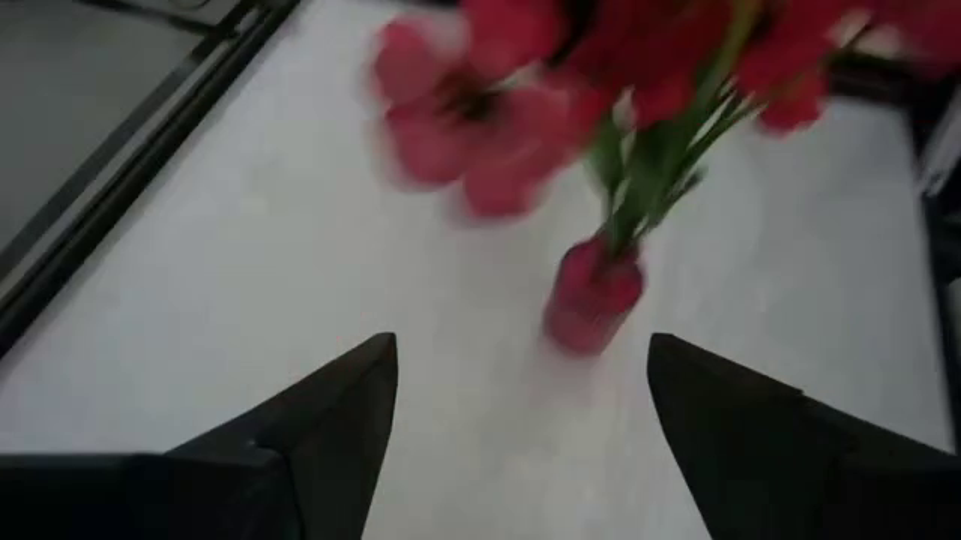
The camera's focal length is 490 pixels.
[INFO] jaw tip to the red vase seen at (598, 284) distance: 0.21m
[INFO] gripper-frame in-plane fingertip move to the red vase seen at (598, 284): 0.06m to the right; 0.06m down
